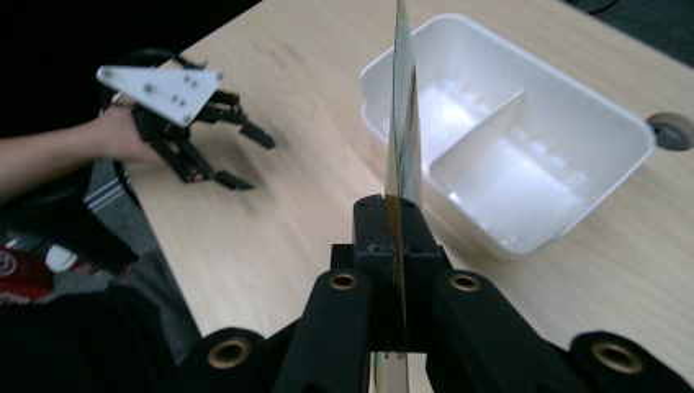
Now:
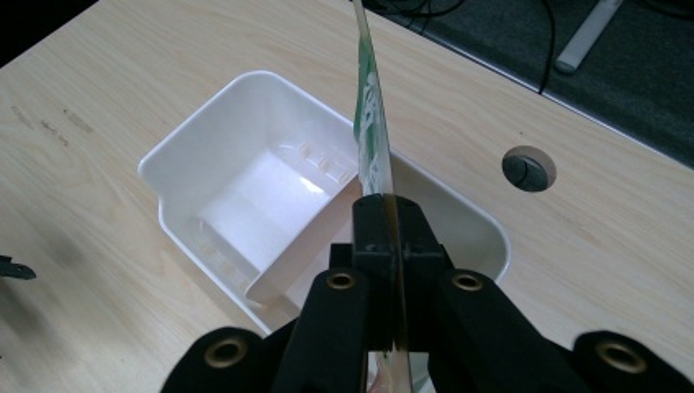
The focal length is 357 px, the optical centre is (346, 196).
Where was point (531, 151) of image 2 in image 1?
[675, 119]
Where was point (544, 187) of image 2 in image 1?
[683, 149]
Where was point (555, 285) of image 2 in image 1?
[677, 226]
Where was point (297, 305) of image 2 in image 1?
[445, 198]
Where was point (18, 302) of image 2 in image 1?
[249, 163]
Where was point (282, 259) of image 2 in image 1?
[451, 152]
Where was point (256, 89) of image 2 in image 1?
[445, 33]
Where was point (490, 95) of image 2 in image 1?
[642, 67]
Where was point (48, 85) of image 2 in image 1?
[273, 26]
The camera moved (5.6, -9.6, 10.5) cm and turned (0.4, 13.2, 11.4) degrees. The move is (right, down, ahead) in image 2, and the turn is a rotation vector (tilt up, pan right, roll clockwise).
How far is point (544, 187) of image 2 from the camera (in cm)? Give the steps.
In image 1: (683, 149)
Lens distortion: small
Corrected for the turn = (683, 149) rotated by (-0.4, -13.2, -11.4) degrees = (541, 111)
Disparity in y = 111 − 187 = -76 px
Pixels from centre = 111 − 196 = -85 px
Depth = (focal length × move down − pixels from centre × move ahead) / disparity = (357 × (-9.6) − (-85) × 10.5) / (-76) = (-3427.2 − (-892.5)) / (-76) = -2534.7 / (-76) = 33.4 cm
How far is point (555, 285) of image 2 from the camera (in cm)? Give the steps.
In image 1: (677, 226)
Lens distortion: small
Corrected for the turn = (677, 226) rotated by (-0.4, -13.2, -11.4) degrees = (549, 175)
Disparity in y = 175 − 285 = -110 px
Pixels from centre = 175 − 196 = -21 px
Depth = (focal length × move down − pixels from centre × move ahead) / disparity = (357 × (-9.6) − (-21) × 10.5) / (-110) = (-3427.2 − (-220.5)) / (-110) = -3206.7 / (-110) = 29.2 cm
